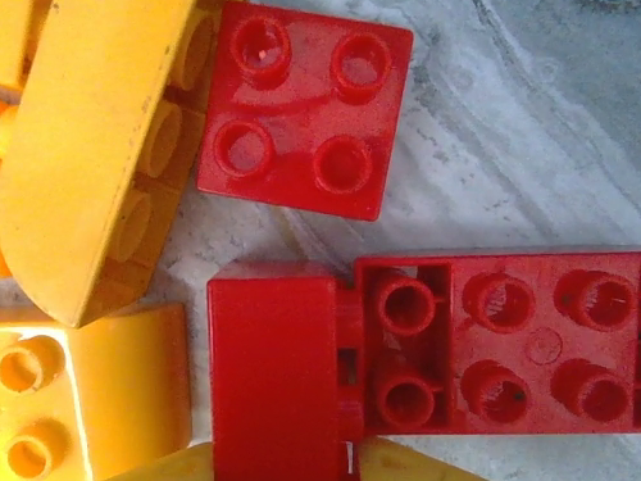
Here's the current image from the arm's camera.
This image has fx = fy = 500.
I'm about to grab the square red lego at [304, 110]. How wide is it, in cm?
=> 3.1 centimeters
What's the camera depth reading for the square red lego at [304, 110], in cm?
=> 8.2 centimeters
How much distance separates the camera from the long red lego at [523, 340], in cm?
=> 8.5 centimeters
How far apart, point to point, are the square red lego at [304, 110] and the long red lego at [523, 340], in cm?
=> 5.4 centimeters
